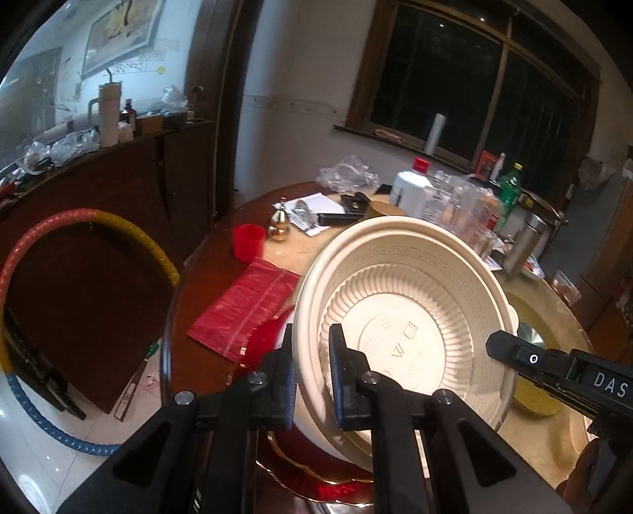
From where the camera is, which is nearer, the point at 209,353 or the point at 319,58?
the point at 209,353

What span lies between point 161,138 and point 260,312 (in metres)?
0.999

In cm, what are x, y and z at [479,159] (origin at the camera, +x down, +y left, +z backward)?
(-74.8, -114.4, -127.6)

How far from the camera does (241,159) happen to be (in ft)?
5.515

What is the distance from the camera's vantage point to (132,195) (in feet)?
2.493

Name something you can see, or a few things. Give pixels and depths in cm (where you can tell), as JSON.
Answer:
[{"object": "large cream plastic bowl", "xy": [419, 316], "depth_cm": 15.4}, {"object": "red cup", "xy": [247, 241], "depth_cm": 37.5}, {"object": "red cloth", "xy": [245, 305], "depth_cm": 30.6}, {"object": "hoop", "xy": [18, 250]}]

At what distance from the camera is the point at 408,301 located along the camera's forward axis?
0.517 feet

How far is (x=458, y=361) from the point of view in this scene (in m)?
0.138

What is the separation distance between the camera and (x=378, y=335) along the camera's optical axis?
0.143m

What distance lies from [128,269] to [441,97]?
1984 mm

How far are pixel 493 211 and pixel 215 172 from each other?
1578 millimetres

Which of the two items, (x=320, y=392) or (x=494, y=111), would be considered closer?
(x=320, y=392)

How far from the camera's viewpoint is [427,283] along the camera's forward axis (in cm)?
15.7

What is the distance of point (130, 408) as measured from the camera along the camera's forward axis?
0.687 m

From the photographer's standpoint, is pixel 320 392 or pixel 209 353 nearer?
pixel 320 392

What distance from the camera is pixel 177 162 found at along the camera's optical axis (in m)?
0.980

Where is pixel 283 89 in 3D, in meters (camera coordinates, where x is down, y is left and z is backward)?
(-1.204, 0.202, -1.315)
